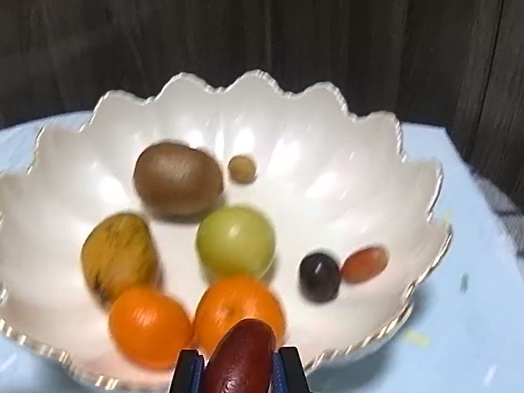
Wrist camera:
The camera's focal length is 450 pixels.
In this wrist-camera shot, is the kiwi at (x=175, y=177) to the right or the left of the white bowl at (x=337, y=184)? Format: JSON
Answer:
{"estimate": "left"}
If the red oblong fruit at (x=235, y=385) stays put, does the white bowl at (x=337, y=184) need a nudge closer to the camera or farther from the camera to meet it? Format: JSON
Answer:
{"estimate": "closer"}
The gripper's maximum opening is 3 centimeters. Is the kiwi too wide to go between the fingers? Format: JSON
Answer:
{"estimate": true}
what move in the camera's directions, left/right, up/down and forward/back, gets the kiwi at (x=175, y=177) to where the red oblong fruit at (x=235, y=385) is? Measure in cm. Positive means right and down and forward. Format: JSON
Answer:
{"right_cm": 4.0, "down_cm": 7.9, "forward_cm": -18.8}
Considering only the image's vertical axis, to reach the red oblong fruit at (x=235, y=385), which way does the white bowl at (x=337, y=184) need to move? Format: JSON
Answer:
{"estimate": "down"}
